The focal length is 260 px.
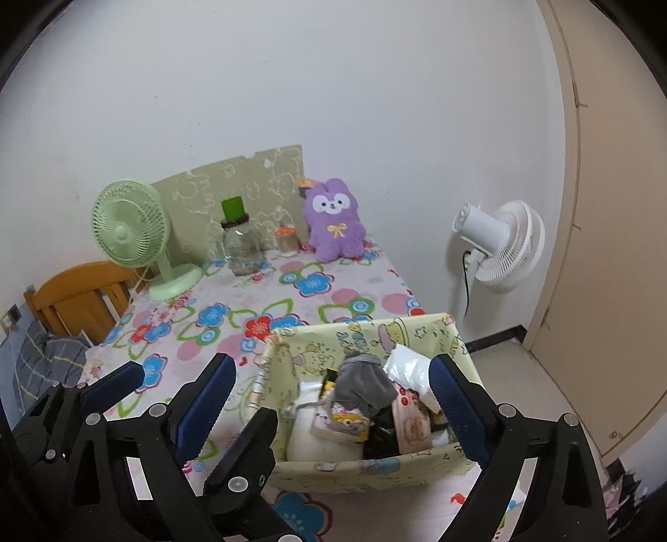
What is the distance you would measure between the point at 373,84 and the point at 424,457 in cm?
77.6

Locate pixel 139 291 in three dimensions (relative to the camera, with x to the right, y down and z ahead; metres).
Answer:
(-0.643, 0.017, 0.687)

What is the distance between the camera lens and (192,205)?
64.2 cm

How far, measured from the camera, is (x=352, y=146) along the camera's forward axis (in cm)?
62.5

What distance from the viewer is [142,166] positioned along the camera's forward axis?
1.786ft

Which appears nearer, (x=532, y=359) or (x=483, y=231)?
(x=483, y=231)

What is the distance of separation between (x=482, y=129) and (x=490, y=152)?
3.36 inches

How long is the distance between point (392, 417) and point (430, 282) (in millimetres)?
752

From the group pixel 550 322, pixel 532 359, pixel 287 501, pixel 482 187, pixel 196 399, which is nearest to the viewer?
pixel 196 399

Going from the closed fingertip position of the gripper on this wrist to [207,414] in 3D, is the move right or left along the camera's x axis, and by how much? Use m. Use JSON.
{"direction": "left", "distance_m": 0.049}

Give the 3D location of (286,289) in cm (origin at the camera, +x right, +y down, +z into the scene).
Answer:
(-9.5, 0.7, 54.0)

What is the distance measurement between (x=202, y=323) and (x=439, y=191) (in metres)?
0.75

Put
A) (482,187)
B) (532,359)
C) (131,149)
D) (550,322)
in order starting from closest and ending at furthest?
(131,149), (482,187), (550,322), (532,359)

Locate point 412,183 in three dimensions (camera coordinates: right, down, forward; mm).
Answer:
(240, -306, 697)

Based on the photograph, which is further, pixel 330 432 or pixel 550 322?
pixel 550 322

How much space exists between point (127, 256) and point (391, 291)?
1.954ft

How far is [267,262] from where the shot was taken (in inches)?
26.27

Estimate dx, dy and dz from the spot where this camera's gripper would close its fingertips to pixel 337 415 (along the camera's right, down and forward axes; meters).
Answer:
(0.004, 0.081, 0.084)

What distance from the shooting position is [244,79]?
19.03 inches

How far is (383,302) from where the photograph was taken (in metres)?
0.46

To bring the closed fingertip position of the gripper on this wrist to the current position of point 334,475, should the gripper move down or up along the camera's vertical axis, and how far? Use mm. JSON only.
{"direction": "down", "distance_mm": 92}

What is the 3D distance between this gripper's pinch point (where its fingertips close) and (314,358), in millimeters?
166

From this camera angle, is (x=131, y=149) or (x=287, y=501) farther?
(x=131, y=149)

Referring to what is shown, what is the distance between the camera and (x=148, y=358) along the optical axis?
1.266ft

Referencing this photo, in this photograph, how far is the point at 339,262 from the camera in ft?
2.01

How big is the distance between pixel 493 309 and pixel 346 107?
103.8cm

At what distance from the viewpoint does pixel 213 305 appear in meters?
0.52
